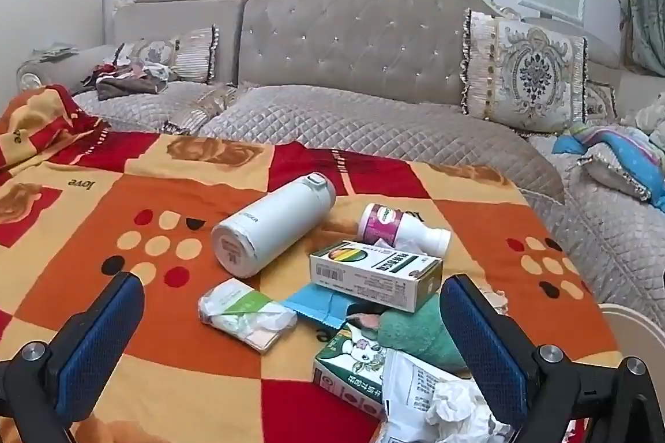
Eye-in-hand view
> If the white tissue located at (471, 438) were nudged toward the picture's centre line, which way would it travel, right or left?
Left
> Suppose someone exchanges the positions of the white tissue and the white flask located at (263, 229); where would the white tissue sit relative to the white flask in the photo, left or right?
Left
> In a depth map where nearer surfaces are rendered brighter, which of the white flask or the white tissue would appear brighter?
The white tissue
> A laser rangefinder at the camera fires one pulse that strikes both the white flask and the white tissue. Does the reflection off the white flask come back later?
Yes
